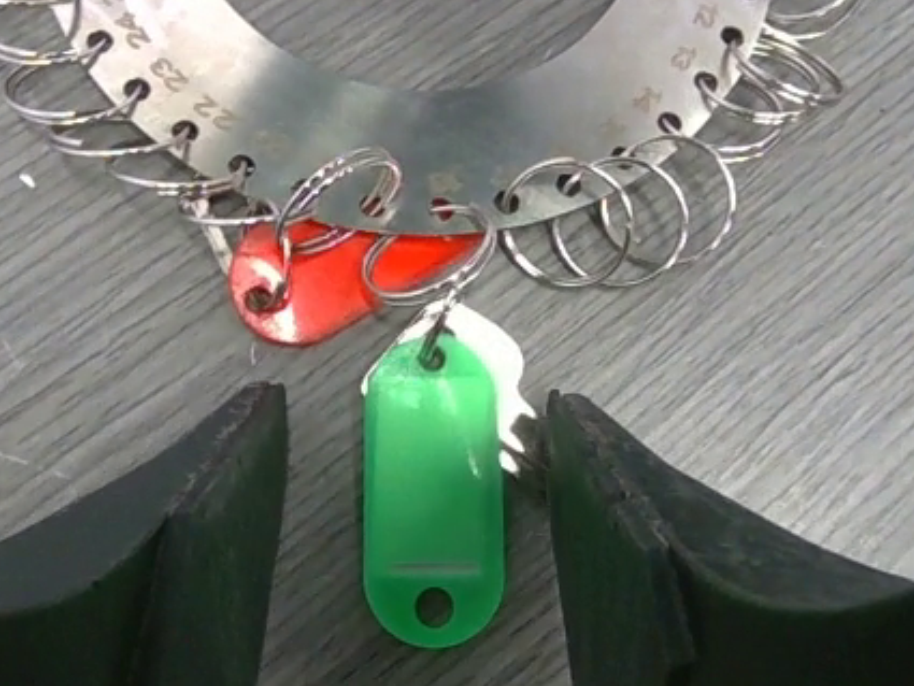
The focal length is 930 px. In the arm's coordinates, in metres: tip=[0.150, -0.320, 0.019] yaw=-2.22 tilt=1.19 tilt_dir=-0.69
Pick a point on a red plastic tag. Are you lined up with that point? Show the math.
Red plastic tag: at (325, 289)
Going straight down, the gripper lands at: (414, 416)
Error right in the picture ≈ -0.015 m
Error up in the picture ≈ 0.021 m
Picture right, in the arm's axes = (cos(yaw), sin(yaw)) = (cos(-2.22), sin(-2.22)) = (-0.605, -0.797)
Picture up, in the arm's axes = (-sin(yaw), cos(yaw)) = (0.797, -0.605)
Move = error right × picture right + error up × picture up = -0.015 × (-0.605, -0.797) + 0.021 × (0.797, -0.605) = (0.026, -0.001) m
Goal = tip + move = (0.150, -0.320) + (0.026, -0.001) = (0.176, -0.321) m
Distance to move = √(0.026² + (-0.001)²) = 0.026 m
Lined up (within 0.02 m)? 0.026 ≥ 0.02, so no
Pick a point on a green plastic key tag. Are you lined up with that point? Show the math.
Green plastic key tag: at (431, 504)
Going straight down, the gripper lands at: (414, 416)
Error right in the picture ≈ 0.002 m
Error up in the picture ≈ -0.013 m
Picture right, in the arm's axes = (cos(yaw), sin(yaw)) = (cos(-2.22), sin(-2.22)) = (-0.605, -0.797)
Picture up, in the arm's axes = (-sin(yaw), cos(yaw)) = (0.797, -0.605)
Move = error right × picture right + error up × picture up = 0.002 × (-0.605, -0.797) + (-0.013) × (0.797, -0.605) = (-0.012, 0.006) m
Goal = tip + move = (0.150, -0.320) + (-0.012, 0.006) = (0.138, -0.314) m
Distance to move = √((-0.012)² + 0.006²) = 0.013 m
Lined up (within 0.02 m)? 0.013 < 0.02, so yes
